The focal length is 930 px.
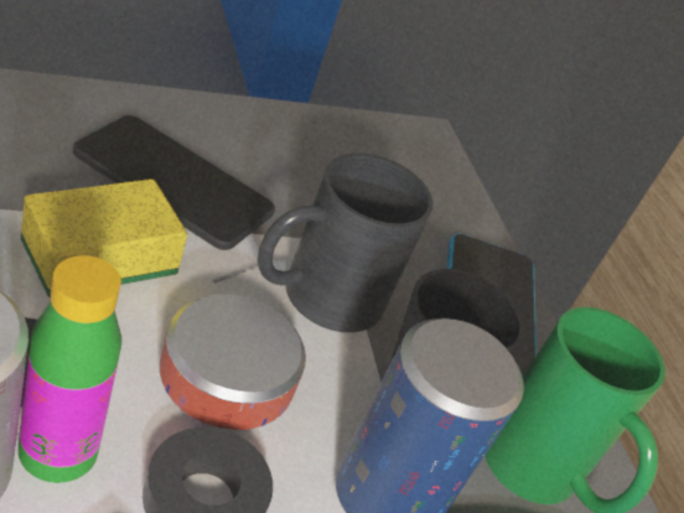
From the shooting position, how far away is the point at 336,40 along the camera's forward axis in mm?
2330

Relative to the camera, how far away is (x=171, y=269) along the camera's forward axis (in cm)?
61.9

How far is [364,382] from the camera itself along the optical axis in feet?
1.986

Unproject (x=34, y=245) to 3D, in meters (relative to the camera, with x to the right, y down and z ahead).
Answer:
(-0.195, -0.007, 0.582)

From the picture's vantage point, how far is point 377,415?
1.584 ft

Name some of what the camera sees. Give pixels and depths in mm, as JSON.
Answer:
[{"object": "can", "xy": [232, 362], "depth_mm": 536}, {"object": "bottle", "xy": [71, 372], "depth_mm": 428}, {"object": "phone", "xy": [180, 177], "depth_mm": 690}, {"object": "mug", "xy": [350, 244], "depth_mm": 583}]

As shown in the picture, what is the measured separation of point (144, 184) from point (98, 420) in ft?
0.679

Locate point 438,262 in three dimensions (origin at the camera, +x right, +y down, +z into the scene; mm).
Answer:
(75, 4, 723)

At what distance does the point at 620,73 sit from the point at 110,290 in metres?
2.510

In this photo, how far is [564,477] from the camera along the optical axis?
55.8 centimetres

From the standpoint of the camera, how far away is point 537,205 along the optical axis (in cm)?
204.4

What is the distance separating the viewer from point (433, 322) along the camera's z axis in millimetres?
481

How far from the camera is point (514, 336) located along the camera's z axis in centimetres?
55.2
